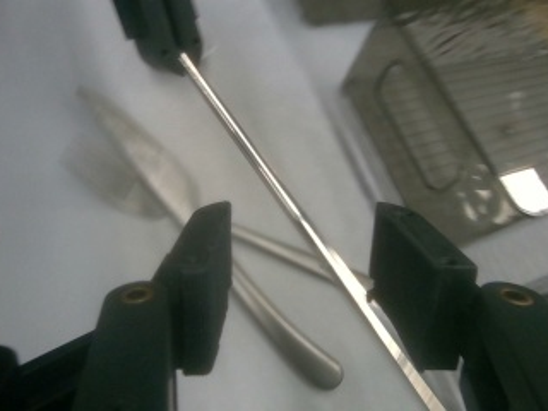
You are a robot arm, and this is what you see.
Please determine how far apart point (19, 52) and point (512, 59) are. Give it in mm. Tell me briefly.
The distance from point (19, 52) to point (512, 59) is 410 mm.
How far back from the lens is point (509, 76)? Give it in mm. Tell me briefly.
From the viewpoint of this photo, point (509, 76) is 341 mm away.
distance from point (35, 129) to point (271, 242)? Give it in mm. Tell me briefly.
Going straight from point (35, 129) to point (271, 242) covers 158 mm.
